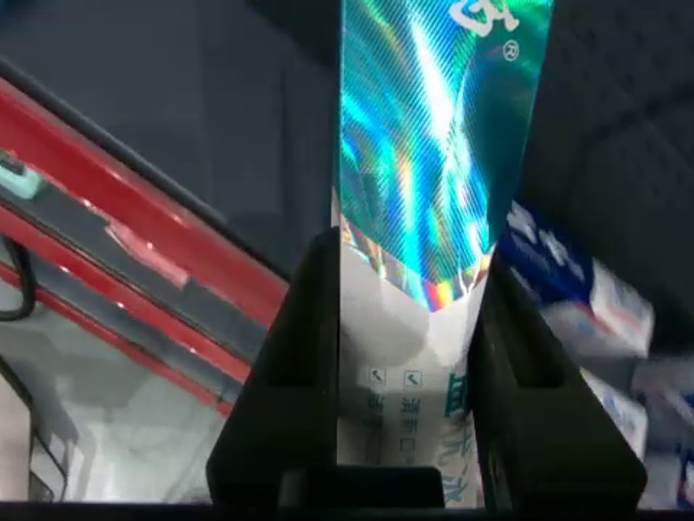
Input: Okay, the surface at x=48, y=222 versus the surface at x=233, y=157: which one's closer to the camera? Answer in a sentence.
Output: The nearer one is the surface at x=233, y=157.
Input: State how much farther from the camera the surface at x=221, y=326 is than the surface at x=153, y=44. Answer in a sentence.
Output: The surface at x=221, y=326 is farther by 38.1 cm.
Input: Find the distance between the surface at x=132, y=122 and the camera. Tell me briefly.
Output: 25.0 cm or so.
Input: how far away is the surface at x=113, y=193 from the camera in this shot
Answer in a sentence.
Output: Its depth is about 25.4 cm.
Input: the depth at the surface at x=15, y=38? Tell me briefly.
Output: 23.4 cm from the camera.
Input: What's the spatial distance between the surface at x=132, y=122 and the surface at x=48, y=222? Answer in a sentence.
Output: They're about 42.5 cm apart.
